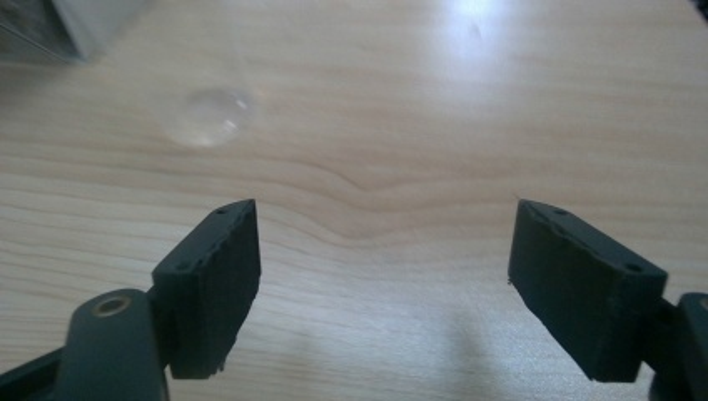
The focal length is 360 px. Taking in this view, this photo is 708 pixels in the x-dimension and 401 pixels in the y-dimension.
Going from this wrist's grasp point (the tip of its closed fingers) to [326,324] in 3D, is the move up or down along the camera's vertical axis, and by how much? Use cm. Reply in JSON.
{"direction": "down", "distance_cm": 3.8}

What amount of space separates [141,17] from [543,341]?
0.321 metres

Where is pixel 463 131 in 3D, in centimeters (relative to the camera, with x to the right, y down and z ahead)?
(5.5, -3.5, 18.2)

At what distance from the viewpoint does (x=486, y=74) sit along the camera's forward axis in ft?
0.678

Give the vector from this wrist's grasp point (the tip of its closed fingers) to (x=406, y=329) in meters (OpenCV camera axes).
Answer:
(0.010, 0.039, 0.016)

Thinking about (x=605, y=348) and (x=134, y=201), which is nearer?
(x=605, y=348)

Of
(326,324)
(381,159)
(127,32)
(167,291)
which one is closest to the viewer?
(167,291)

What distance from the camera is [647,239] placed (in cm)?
14.4

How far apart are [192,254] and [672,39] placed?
28.8 cm

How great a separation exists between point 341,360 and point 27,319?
0.119 m

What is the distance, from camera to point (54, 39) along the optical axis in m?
0.221

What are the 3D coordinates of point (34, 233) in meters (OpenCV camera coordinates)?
(-0.140, 0.014, 0.158)

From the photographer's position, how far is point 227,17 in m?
0.258

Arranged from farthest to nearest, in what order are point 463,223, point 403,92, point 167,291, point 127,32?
point 127,32 > point 403,92 > point 463,223 > point 167,291

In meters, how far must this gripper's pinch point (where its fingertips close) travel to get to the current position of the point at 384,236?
0.039

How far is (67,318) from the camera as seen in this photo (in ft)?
0.443

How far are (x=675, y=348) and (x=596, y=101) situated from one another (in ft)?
0.551

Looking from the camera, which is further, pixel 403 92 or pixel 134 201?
pixel 403 92

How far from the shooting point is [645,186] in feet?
0.520

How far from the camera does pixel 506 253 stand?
0.144 meters

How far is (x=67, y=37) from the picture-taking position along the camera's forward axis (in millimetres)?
226

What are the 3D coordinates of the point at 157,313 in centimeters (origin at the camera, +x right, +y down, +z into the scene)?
(-3.6, 2.1, 6.6)

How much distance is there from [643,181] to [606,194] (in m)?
0.020

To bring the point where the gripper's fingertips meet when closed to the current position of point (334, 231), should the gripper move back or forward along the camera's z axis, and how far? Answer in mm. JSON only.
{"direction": "forward", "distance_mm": 40}

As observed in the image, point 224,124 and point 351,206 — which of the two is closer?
point 351,206

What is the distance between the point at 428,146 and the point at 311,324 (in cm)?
10.0

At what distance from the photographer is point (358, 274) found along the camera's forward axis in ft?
0.463
